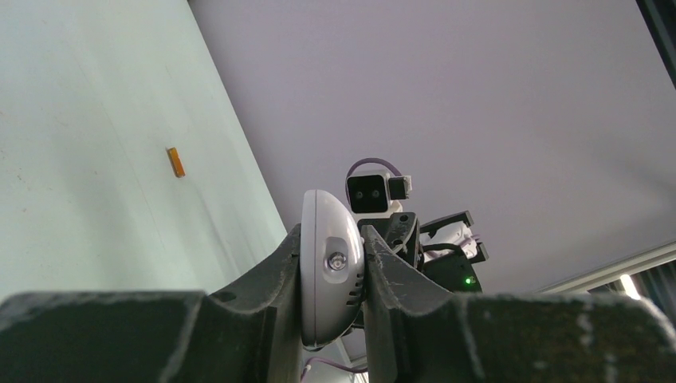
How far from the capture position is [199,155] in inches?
22.24

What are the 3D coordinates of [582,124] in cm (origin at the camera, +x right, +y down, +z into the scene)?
(55.3, -15.5, 77.7)

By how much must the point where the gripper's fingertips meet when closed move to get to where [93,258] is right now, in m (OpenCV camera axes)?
(-0.216, 0.039, 0.150)

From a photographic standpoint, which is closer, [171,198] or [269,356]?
[269,356]

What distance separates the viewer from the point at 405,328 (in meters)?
0.055

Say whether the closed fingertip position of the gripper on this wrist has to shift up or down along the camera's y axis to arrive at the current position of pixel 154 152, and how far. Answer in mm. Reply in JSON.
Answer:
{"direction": "up", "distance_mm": 71}

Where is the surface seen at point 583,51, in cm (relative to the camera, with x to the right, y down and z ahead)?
(55.0, -31.9, 77.0)

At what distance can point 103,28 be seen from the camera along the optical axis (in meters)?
0.456

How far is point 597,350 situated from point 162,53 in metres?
0.700

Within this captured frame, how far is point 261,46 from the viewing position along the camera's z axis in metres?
0.862

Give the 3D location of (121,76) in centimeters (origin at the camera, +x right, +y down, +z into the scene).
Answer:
(-29.1, -15.4, 45.1)

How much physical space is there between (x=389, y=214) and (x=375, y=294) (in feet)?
0.884

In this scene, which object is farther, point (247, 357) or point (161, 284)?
point (161, 284)

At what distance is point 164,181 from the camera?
44.4 cm

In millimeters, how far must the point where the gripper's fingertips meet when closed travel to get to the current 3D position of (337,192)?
700

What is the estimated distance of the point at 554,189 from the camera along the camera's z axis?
79.2cm

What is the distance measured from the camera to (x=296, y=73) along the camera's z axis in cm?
85.3

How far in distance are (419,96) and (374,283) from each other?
0.789m

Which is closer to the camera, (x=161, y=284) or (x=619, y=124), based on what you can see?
(x=161, y=284)

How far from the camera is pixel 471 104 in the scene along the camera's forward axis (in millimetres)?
804

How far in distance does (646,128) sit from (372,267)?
96.1cm

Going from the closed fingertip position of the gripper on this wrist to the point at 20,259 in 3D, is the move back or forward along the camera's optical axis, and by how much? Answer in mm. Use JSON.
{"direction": "forward", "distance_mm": 94}

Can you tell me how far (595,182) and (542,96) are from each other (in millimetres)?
231

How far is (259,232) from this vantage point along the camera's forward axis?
0.664 metres

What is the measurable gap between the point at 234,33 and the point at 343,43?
0.930 feet

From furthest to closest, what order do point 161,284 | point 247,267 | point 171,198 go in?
1. point 247,267
2. point 171,198
3. point 161,284

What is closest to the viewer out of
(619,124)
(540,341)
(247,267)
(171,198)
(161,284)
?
(540,341)
